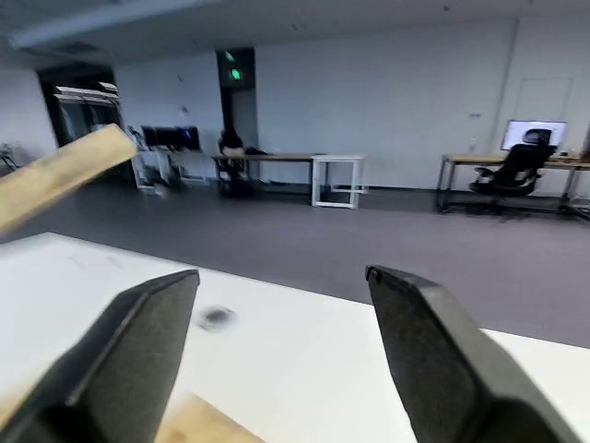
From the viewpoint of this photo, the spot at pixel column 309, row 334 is 34.9 cm away.
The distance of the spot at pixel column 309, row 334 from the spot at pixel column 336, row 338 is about 3.4 cm.
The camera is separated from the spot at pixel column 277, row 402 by 26.7 cm.
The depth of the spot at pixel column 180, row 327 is 8.7 cm.
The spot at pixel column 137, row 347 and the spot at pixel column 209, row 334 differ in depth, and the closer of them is the spot at pixel column 137, row 347.
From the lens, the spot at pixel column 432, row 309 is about 6.6 cm away.
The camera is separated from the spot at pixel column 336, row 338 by 34.4 cm.
